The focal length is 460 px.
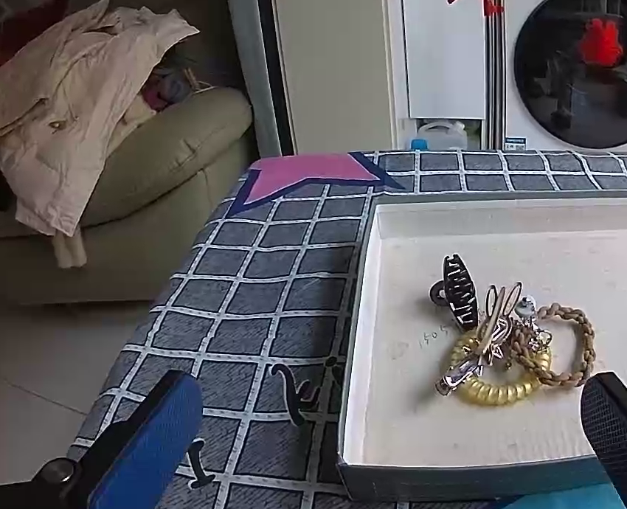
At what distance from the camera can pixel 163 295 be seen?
33.1cm

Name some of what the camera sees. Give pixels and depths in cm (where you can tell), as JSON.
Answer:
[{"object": "yellow coil tie", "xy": [489, 391]}, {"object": "sofa", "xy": [149, 181], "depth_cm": 86.6}, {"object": "braided brown bracelet", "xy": [569, 347]}]

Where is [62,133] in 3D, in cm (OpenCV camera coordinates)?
(-55.0, -24.8, 85.0)

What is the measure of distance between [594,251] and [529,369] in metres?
0.13

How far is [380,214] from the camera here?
1.076ft

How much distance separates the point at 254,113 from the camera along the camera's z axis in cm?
114.4

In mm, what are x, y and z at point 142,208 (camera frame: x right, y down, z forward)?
(-365, -94, 917)

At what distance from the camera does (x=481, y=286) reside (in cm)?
27.4

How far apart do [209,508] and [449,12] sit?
1270 mm

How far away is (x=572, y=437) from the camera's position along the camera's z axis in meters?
0.17

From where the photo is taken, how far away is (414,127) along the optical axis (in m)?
1.33

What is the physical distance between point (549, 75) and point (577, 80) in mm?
81

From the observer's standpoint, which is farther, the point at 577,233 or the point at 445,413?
the point at 577,233

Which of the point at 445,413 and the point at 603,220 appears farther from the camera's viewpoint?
the point at 603,220

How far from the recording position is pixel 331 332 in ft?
0.89

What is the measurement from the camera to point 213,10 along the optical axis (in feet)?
3.56

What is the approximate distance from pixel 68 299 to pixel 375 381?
1122 mm
